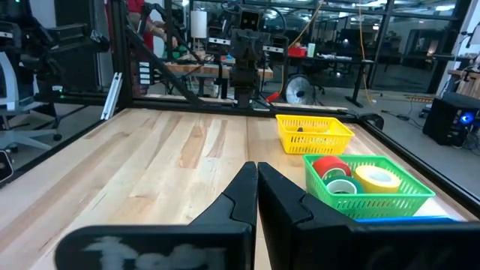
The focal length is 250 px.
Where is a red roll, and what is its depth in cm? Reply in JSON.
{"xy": [328, 165], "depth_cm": 37.6}
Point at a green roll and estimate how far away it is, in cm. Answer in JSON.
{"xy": [342, 184], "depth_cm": 36.5}
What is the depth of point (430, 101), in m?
4.45
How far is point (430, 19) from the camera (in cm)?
417.9
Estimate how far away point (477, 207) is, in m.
0.38
